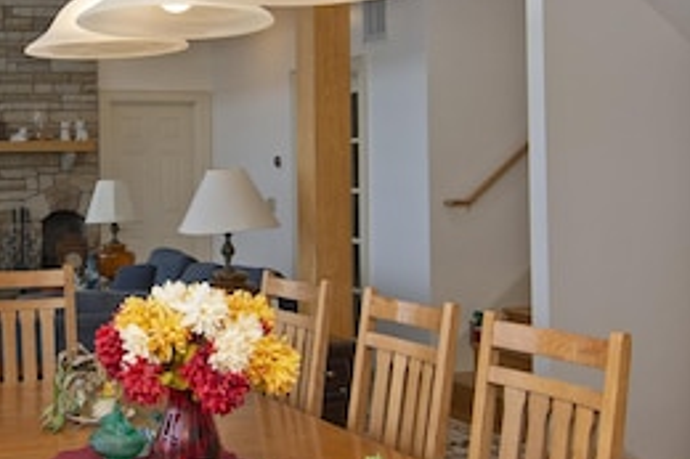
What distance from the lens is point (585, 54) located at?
525cm

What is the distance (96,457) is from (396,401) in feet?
2.45

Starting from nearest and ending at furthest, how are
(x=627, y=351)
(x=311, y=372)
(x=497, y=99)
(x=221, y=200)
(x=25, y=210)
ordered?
(x=627, y=351)
(x=311, y=372)
(x=221, y=200)
(x=497, y=99)
(x=25, y=210)

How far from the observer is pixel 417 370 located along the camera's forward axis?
8.69 ft

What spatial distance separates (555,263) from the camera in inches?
203

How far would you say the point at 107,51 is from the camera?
2.83 meters

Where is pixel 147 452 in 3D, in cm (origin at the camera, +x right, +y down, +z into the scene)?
(-40, 45, 230)

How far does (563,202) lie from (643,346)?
33.0 inches

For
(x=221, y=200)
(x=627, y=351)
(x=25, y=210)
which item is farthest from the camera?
(x=25, y=210)

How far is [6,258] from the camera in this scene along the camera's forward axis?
30.4 feet

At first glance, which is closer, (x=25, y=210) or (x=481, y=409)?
(x=481, y=409)

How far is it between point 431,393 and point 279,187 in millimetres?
6410

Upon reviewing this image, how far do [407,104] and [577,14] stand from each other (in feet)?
6.74

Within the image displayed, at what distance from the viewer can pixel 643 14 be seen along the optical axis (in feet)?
17.8

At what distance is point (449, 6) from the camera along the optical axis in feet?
22.8

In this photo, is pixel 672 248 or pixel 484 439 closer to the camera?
pixel 484 439

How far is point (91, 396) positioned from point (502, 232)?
479 centimetres

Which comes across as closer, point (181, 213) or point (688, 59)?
point (688, 59)

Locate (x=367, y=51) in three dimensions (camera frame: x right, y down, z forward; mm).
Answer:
(136, -1163, 7564)

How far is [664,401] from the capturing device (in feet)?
17.9

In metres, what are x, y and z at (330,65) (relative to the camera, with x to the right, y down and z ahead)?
(-0.07, -0.70, 4.87)

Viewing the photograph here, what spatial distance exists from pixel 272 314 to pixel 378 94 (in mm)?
5486

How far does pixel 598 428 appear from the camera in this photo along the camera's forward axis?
2120 mm
